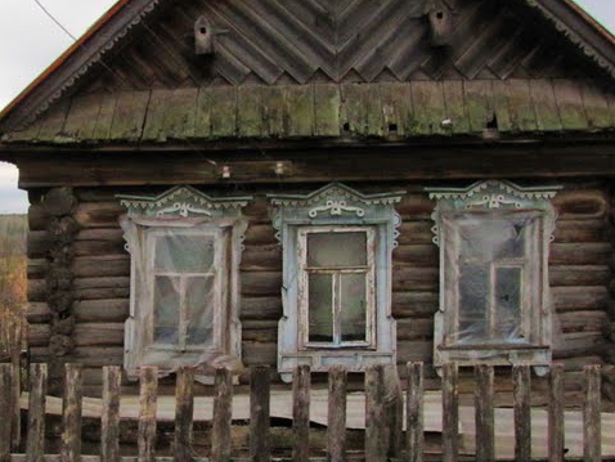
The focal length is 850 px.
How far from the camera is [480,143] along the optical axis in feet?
30.0

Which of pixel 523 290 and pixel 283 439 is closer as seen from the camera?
pixel 283 439

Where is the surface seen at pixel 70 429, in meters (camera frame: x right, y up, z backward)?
(-1.27, -1.06, -4.42)

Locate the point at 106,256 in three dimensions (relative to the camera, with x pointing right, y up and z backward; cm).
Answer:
(-218, -28, -904)

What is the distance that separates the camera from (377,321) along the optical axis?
365 inches

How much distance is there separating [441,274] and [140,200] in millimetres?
3288

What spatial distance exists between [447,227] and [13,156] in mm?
4693

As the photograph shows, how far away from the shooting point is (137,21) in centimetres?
881

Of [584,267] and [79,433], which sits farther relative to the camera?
[584,267]

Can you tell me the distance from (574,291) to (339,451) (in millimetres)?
5713

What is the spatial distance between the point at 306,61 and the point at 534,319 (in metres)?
3.67

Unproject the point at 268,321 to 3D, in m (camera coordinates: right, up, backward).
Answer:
(-0.43, -0.97, -9.20)

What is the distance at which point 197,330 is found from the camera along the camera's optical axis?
29.8 ft

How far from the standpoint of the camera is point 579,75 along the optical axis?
9.73m

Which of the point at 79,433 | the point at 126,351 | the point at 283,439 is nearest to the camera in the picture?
the point at 79,433

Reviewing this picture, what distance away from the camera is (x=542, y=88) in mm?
9583

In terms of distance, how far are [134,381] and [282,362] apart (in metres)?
1.59

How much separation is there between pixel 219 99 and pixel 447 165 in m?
2.50

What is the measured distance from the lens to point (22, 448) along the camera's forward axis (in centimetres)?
928

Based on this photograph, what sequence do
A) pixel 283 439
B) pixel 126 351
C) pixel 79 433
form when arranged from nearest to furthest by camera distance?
pixel 79 433
pixel 283 439
pixel 126 351

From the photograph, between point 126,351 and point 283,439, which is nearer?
point 283,439

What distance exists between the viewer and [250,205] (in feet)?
30.2

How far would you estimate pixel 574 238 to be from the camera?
9.57m
